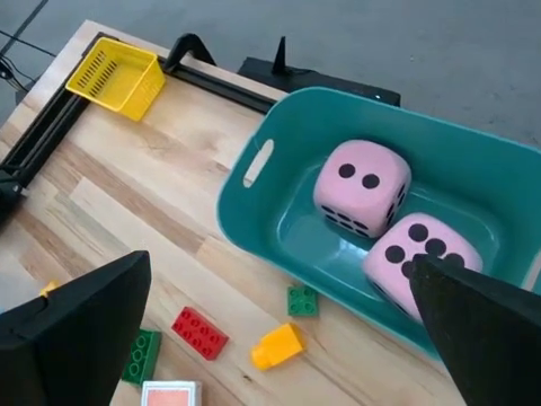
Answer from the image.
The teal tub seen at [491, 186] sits 0.337 meters from the gripper's fingertips.
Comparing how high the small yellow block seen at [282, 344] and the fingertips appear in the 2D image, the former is lower.
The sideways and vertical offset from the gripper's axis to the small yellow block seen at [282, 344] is 0.026 meters right and 0.222 meters down.
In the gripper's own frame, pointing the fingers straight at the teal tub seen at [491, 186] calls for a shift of 0.227 meters right and 0.053 meters down.
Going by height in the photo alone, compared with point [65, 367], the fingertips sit higher.
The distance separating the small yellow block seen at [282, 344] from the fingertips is 0.311 meters.
